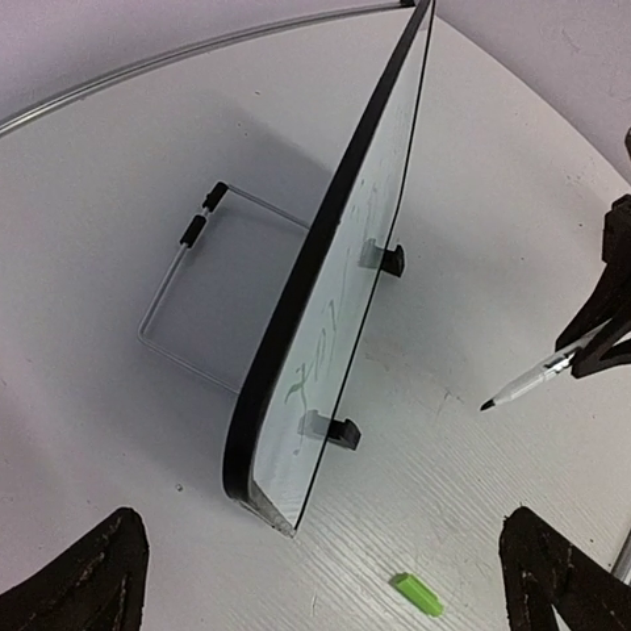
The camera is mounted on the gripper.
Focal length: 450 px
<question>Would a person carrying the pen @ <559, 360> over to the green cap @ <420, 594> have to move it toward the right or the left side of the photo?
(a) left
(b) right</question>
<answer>(a)</answer>
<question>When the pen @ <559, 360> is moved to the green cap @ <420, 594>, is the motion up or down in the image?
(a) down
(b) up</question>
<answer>(a)</answer>
